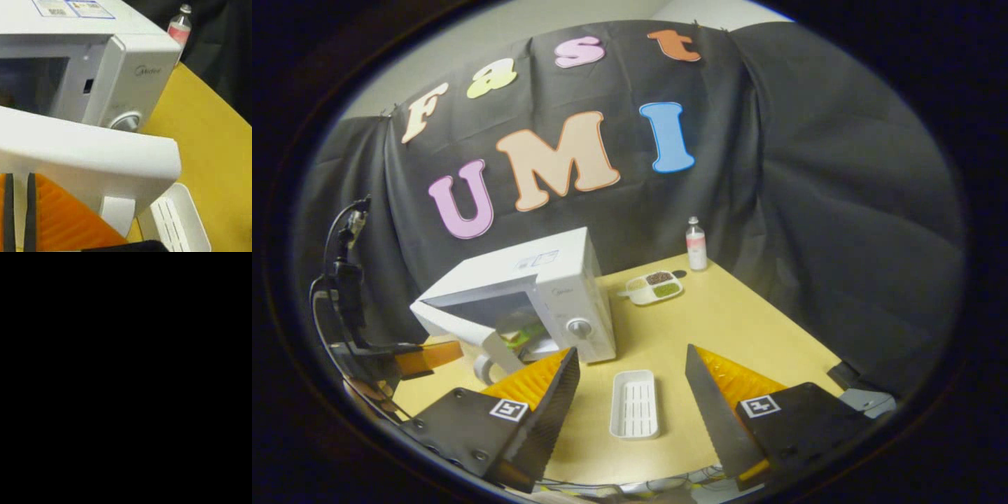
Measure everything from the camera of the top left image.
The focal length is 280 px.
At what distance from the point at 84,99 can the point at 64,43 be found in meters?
0.077

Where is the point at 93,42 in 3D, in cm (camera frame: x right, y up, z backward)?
(-2.7, 8.3, -23.2)

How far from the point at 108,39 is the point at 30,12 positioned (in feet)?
0.266

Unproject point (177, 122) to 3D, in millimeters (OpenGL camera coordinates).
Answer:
(104, 5, -551)

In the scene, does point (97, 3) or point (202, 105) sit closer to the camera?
point (97, 3)

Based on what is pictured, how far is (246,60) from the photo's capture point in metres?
0.928

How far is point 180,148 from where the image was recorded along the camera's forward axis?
1.620 ft

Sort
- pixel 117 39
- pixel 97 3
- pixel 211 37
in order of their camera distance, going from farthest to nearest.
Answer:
pixel 211 37 > pixel 97 3 > pixel 117 39

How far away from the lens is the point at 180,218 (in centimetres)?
36.7

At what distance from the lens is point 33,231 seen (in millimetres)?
99

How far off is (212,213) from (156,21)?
0.593 meters

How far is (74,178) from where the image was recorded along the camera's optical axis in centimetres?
14.8

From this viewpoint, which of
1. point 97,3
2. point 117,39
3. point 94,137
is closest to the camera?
point 94,137

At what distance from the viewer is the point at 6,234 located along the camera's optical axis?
92 millimetres

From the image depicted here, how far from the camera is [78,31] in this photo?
219 millimetres

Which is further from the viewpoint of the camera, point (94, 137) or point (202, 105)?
point (202, 105)

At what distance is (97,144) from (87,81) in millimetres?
132

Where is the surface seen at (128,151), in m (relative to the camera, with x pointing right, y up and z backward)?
(0.002, -0.016, -0.151)

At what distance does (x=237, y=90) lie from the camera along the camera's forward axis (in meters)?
1.017

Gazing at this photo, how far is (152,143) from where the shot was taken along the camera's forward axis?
15.9 centimetres

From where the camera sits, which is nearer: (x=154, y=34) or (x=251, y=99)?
(x=154, y=34)

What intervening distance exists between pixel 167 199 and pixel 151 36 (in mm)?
260
